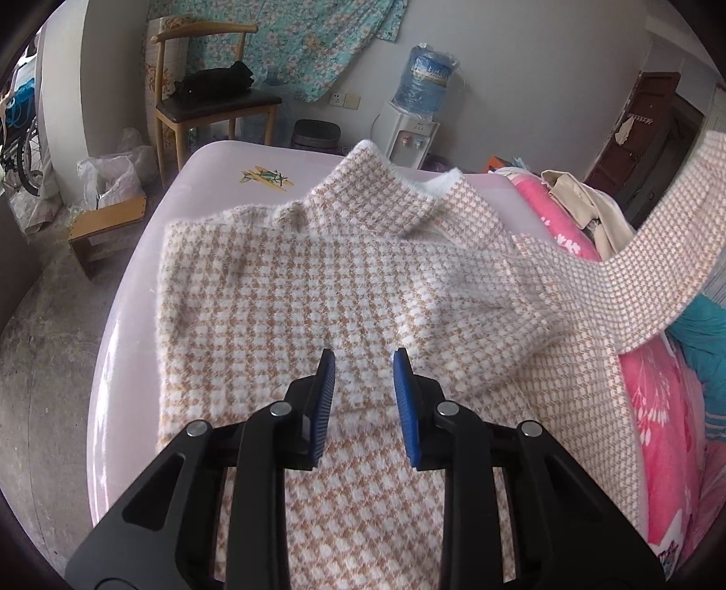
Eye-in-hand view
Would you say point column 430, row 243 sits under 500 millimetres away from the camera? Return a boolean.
true
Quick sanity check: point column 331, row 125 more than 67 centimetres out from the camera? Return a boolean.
true
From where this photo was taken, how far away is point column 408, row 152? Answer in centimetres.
roughly 145.0 centimetres
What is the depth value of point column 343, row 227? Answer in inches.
roughly 10.7 inches
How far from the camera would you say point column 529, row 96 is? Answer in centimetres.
roughly 138.7 centimetres
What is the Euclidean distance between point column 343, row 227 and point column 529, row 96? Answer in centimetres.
roughly 211.8 centimetres
